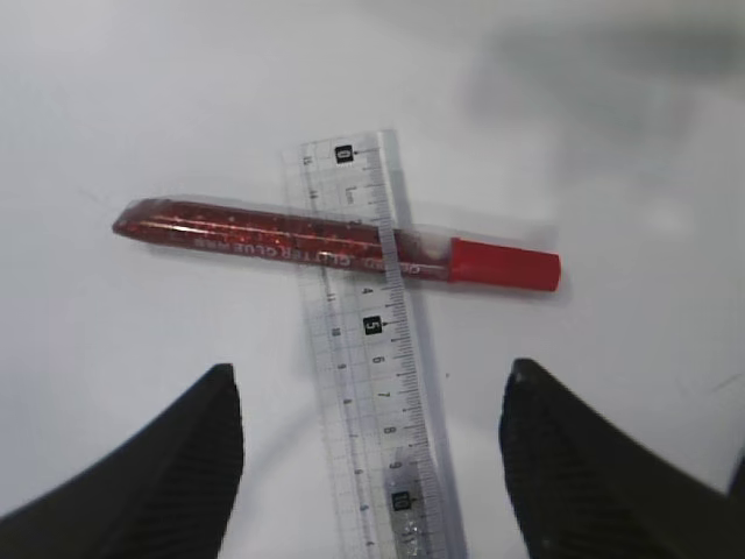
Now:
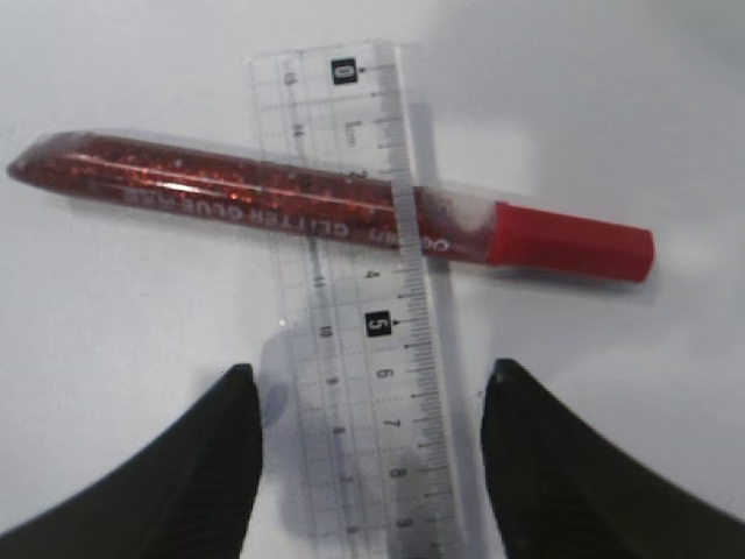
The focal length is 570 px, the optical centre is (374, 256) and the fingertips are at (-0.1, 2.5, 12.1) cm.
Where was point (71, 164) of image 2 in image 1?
[156, 222]
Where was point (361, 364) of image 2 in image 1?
[362, 354]
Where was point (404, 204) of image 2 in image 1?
[388, 241]
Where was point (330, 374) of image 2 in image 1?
[339, 362]
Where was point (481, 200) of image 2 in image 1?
[441, 237]
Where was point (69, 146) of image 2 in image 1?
[154, 209]
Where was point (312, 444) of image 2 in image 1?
[328, 412]
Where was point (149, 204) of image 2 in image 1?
[212, 248]
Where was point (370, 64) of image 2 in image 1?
[362, 149]
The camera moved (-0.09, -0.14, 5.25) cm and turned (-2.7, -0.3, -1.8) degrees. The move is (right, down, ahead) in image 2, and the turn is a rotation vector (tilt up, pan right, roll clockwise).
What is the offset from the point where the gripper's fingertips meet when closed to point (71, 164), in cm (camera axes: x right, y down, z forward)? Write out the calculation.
Match in image 1: (156, 222)
Lens distortion: small
Corrected for the turn = (156, 222) rotated by (2.7, 0.3, 1.8) degrees = (160, 188)
Parallax in x = 160 - 71 = 89 px
Pixels from centre = 160 - 374 = -214 px
Depth = (focal length · move right - pixels from centre · move ahead) / parallax = (570 · (-0.09) - (-214) · 5.25) / 89 = (-51.3 - (-1123.5)) / 89 = 1072.2 / 89 = 12.0 cm
Right of the camera = (x - centre x) · depth / focal length = (71 - 374) · 12.0 / 570 = -6.4 cm
Down from the camera = (y - centre y) · depth / focal length = (164 - 256) · 12.0 / 570 = -1.9 cm
From the fingertips = (right, down, depth) - fingertips = (-6.4, -1.9, 12.0) - (-0.1, 2.5, 12.1) = (-6.3, -4.4, -0.1) cm
Between the fingers? no
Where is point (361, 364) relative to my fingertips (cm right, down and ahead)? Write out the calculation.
Match in image 1: (362, 354)
Lens distortion: small
Corrected for the turn = (362, 354) rotated by (2.7, 0.3, 1.8) degrees = (362, 326)
Parallax in y = 326 - 364 = -38 px
Pixels from centre = 326 - 256 = 70 px
Depth = (focal length · move down - pixels from centre · move ahead) / parallax = (570 · (-0.14) - 70 · 5.25) / (-38) = (-79.8 - 367.5) / (-38) = -447.3 / (-38) = 11.8 cm
Right of the camera = (x - centre x) · depth / focal length = (361 - 374) · 11.8 / 570 = -0.3 cm
Down from the camera = (y - centre y) · depth / focal length = (364 - 256) · 11.8 / 570 = 2.2 cm
From the fingertips = (right, down, depth) - fingertips = (-0.3, 2.2, 11.8) - (-0.1, 2.5, 12.1) = (-0.2, -0.3, -0.3) cm
Between the fingers? yes
